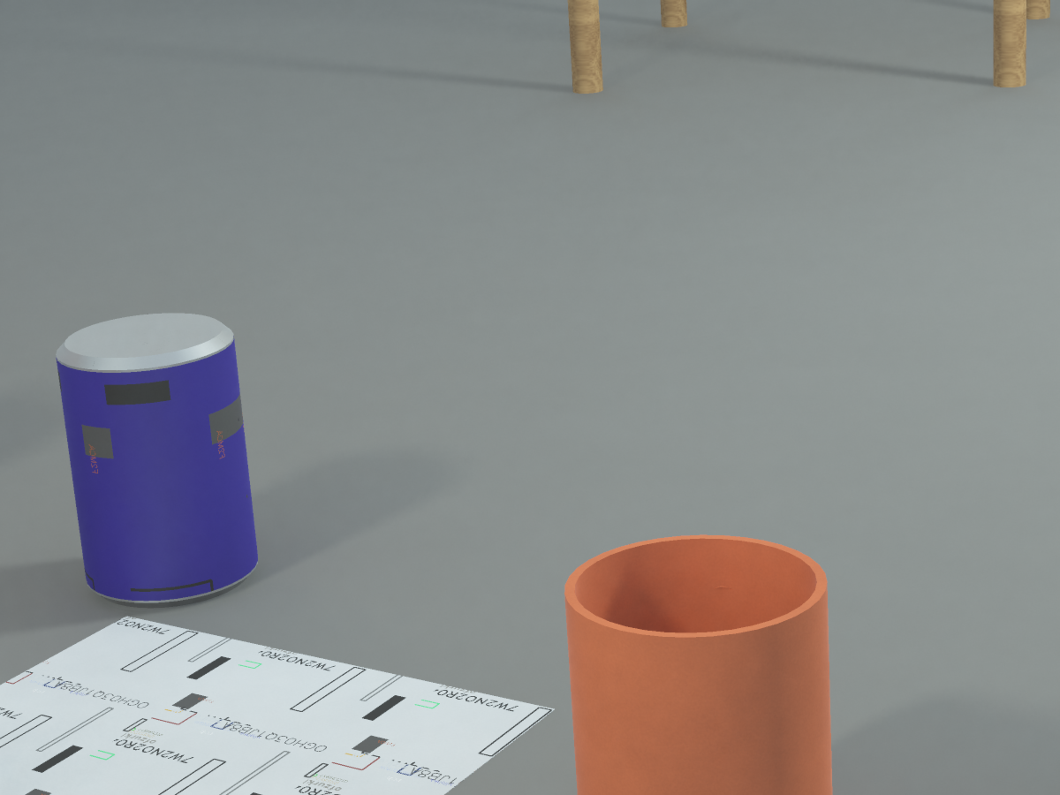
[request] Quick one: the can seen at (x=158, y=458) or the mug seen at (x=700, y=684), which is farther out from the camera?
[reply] the can
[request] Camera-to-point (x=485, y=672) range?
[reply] roughly 33.5 inches
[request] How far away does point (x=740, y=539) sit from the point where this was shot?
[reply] roughly 27.1 inches
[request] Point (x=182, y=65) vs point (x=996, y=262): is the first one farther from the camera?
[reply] yes
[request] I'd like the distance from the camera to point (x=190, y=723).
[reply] roughly 32.5 inches
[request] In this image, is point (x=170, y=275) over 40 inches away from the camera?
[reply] yes
